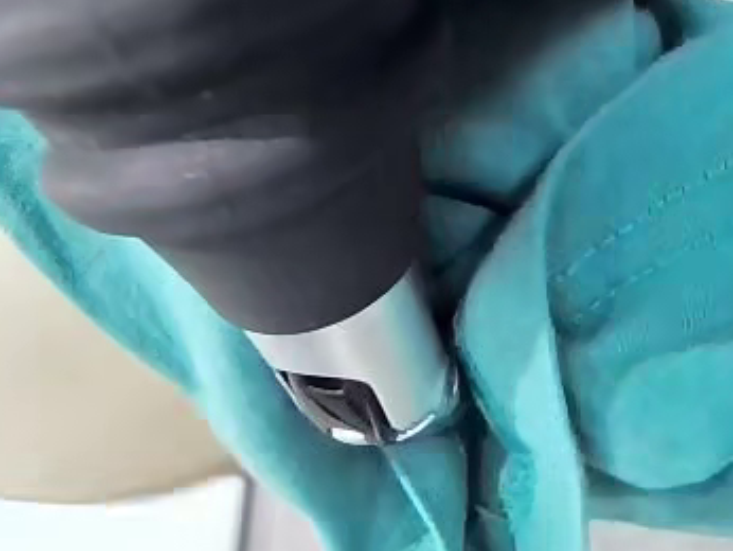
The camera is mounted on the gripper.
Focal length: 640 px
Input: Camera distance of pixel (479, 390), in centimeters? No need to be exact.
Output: Estimated at 8 cm.
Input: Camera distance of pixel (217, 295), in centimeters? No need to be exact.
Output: Estimated at 7 cm.
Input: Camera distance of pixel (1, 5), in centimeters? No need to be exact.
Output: Estimated at 5 cm.
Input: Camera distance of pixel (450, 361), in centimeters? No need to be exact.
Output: Estimated at 9 cm.
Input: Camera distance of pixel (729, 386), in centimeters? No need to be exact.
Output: Estimated at 8 cm.
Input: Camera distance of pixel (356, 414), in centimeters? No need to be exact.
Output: Estimated at 9 cm.
